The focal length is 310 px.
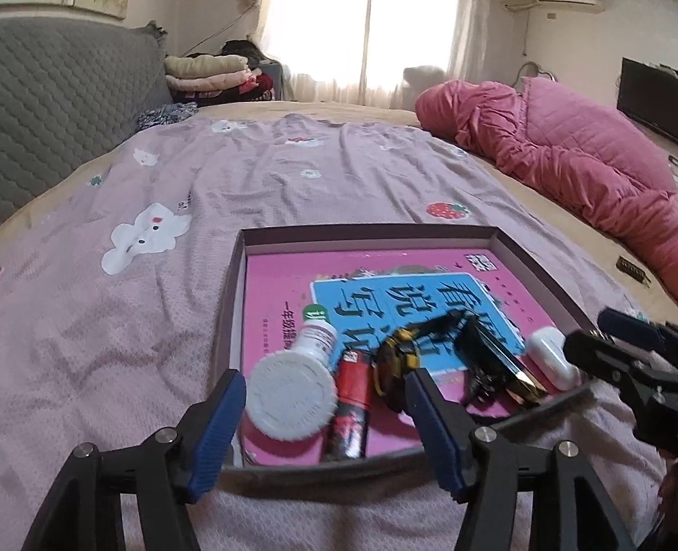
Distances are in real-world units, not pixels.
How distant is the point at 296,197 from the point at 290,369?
318mm

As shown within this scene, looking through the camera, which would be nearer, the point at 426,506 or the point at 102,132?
the point at 426,506

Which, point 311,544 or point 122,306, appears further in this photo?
point 122,306

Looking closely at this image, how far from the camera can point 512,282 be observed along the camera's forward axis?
0.30m

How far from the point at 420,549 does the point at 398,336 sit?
0.415 ft

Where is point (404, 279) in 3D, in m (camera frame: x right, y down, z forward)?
(0.061, 0.004, 0.284)

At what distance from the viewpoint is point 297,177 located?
48.0 centimetres

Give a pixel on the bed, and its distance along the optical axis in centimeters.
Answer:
(82, 344), 17.9 centimeters

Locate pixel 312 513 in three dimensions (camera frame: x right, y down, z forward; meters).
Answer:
(-0.012, 0.119, 0.118)

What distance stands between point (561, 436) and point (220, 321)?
257 millimetres

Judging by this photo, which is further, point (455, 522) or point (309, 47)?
point (309, 47)

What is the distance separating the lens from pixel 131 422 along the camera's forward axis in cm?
14.3

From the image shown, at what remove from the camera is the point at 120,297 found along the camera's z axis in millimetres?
224

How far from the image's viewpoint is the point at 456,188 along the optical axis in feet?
1.69

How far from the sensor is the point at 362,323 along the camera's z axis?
23.3 centimetres

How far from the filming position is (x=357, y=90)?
2397 mm

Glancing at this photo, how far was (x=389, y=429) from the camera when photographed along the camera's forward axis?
162mm

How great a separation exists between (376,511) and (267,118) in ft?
3.74
